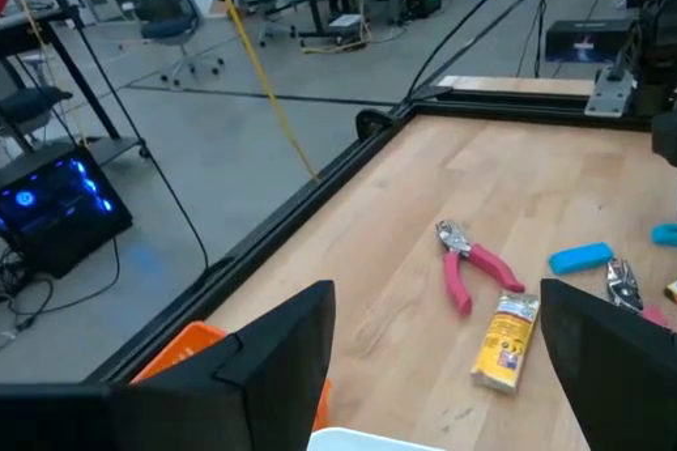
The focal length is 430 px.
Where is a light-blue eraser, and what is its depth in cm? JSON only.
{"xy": [591, 255], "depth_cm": 40.9}
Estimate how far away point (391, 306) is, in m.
0.42
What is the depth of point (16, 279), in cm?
202.1
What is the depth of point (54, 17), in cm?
224.8
